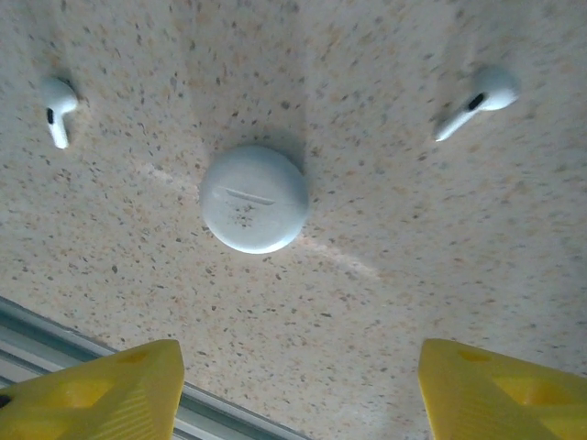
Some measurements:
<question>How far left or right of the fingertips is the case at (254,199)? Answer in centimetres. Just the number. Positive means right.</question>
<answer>-1.9</answer>
